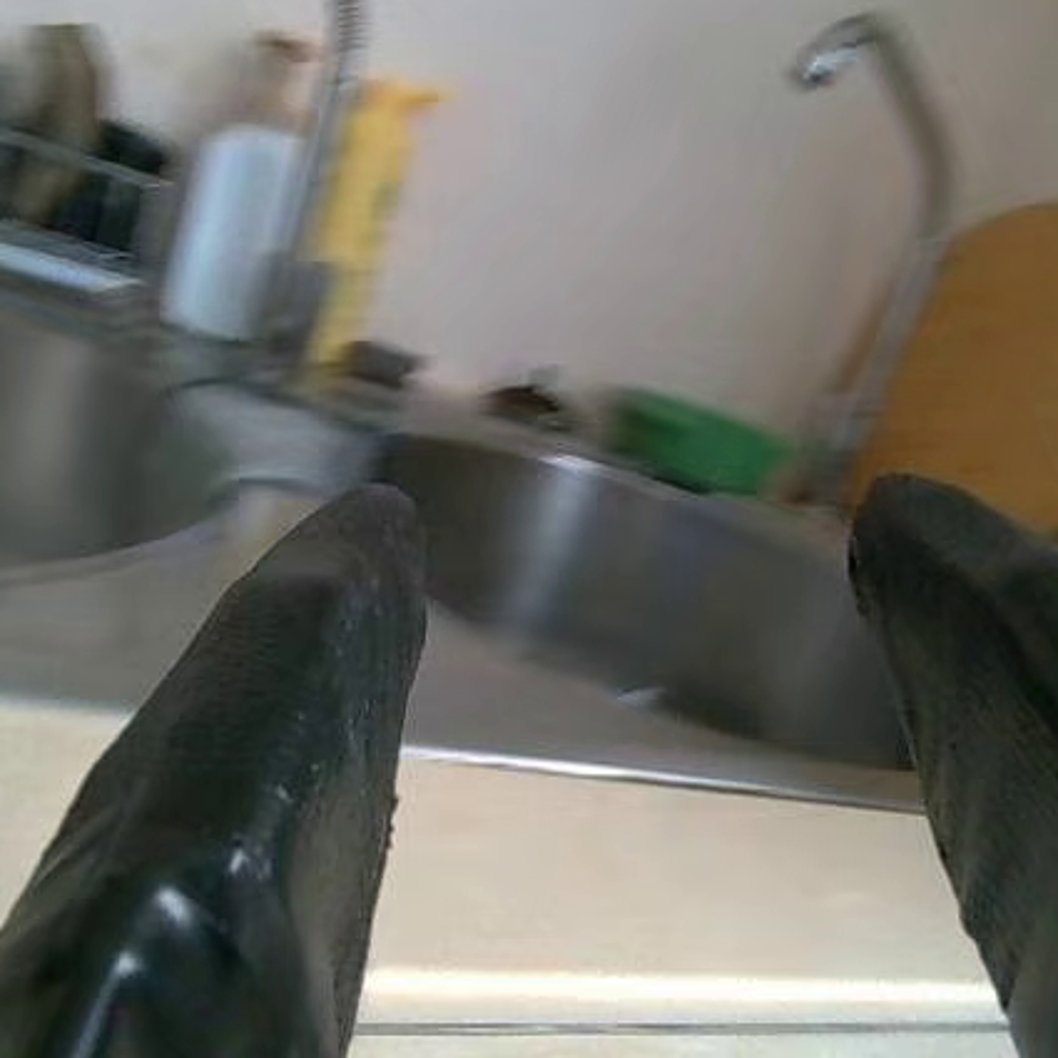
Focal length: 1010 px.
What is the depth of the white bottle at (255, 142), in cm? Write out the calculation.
Actual span ≈ 18.5 cm
Edges: (207, 335), (282, 35)
Span in pixels = √((282 - 207)² + (335 - 35)²) = 309 px
Depth = focal length · actual span / span in pixels = 1010 · 18.5 / 309 = 60.5 cm
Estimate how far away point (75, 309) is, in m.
0.578
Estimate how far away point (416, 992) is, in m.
0.168
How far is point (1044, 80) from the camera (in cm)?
83.3
